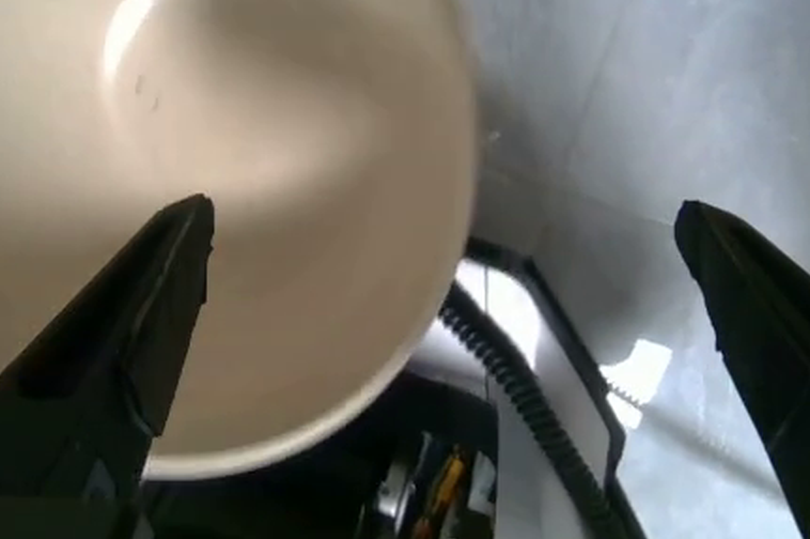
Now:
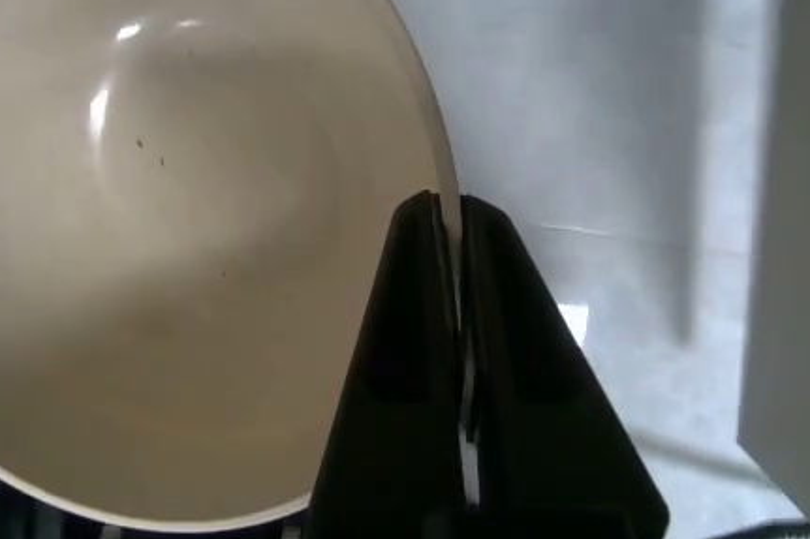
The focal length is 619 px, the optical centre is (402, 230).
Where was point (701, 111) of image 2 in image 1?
out of view
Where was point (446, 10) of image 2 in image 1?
out of view
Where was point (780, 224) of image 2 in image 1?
out of view
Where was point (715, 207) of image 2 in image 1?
out of view
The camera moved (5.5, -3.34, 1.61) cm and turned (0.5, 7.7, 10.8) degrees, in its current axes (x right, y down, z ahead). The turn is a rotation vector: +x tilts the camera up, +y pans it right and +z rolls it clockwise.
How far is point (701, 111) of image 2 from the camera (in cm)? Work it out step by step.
Match in image 1: out of view, so can't triangulate
Estimated depth ≈ 61.3 cm
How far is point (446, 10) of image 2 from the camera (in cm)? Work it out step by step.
Match in image 1: out of view, so can't triangulate
Estimated depth ≈ 60.1 cm
